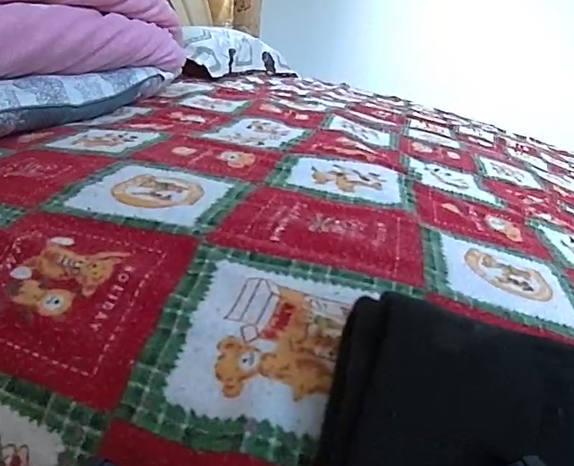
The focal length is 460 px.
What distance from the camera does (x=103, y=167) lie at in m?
0.275

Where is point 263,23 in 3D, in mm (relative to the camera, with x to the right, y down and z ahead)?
(-129, -1106, 2205)

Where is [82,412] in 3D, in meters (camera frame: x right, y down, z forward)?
(-0.059, 0.048, 0.113)

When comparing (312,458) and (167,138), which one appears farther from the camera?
(167,138)

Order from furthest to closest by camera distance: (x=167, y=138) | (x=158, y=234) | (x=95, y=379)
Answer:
(x=167, y=138)
(x=158, y=234)
(x=95, y=379)

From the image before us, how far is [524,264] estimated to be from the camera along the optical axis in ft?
0.782

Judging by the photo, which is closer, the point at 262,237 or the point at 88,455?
the point at 88,455

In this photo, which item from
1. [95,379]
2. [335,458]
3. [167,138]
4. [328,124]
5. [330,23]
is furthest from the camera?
[330,23]

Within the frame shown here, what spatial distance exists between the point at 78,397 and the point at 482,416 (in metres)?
0.113

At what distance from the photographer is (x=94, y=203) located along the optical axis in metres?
0.221

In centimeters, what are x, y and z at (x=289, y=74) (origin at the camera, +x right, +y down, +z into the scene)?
(0.4, -48.5, 132.9)

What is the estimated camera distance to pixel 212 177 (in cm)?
28.0

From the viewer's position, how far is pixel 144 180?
25.8 centimetres

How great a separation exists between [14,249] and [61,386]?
0.278 feet

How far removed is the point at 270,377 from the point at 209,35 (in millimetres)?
929

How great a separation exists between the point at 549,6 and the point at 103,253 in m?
2.515

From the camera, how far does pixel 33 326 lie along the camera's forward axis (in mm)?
138

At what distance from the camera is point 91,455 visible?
102mm

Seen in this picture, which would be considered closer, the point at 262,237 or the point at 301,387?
the point at 301,387

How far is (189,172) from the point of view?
285mm

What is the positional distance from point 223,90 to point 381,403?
0.662 metres

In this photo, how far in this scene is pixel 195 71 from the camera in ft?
2.887

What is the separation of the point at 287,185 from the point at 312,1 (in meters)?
2.180
